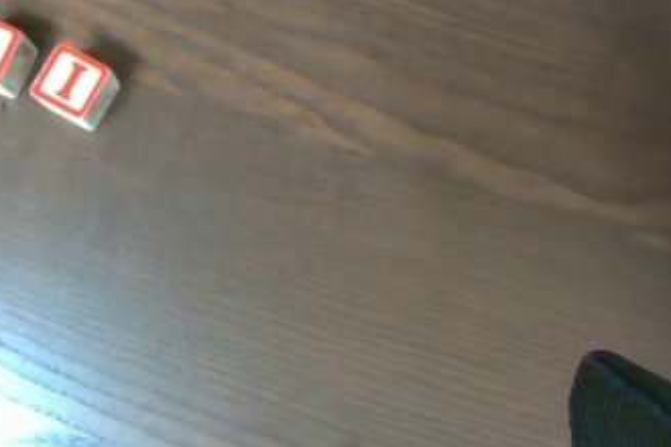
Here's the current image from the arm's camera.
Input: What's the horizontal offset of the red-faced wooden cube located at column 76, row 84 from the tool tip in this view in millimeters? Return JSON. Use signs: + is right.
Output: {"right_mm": -82}
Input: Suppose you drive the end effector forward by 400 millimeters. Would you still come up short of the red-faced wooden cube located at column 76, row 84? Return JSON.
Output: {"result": false}
